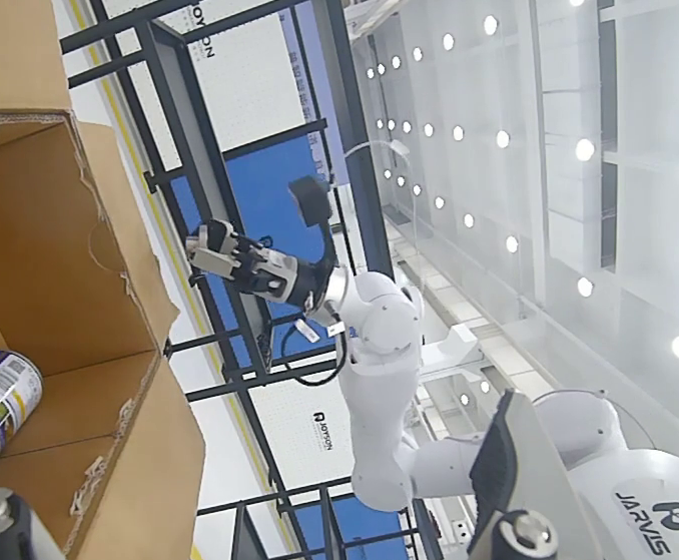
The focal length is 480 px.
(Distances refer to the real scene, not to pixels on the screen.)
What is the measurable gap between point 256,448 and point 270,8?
9.640ft

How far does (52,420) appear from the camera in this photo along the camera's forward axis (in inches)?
14.43

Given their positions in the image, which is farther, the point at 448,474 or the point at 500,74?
the point at 500,74

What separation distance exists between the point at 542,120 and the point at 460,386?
302.2 cm

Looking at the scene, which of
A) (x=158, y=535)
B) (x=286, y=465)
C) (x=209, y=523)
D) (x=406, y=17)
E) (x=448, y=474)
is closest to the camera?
(x=158, y=535)

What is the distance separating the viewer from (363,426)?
645mm

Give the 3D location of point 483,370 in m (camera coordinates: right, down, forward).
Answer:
(1.793, 1.128, 6.177)

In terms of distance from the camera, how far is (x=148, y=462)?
0.352 metres

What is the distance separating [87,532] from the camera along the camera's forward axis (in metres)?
0.243

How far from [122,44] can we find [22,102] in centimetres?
297.6

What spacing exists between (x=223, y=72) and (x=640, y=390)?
16.397 feet

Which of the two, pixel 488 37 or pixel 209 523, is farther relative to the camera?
pixel 488 37

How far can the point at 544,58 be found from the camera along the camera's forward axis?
5.476 meters

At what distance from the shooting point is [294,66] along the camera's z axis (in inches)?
115.96

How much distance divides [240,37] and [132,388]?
286.3 centimetres

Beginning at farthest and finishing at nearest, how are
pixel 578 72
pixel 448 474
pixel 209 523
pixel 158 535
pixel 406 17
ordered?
pixel 406 17 → pixel 578 72 → pixel 209 523 → pixel 448 474 → pixel 158 535

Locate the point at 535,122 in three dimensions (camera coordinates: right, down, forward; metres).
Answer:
(2.002, -1.591, 5.599)

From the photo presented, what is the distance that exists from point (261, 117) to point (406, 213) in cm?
465.9

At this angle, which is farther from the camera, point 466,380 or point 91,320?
point 466,380

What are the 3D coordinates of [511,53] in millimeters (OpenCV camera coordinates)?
(1767, -2326, 5717)

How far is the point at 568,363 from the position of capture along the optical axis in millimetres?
5686

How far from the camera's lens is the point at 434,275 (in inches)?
278.78

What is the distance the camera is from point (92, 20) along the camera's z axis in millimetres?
2745
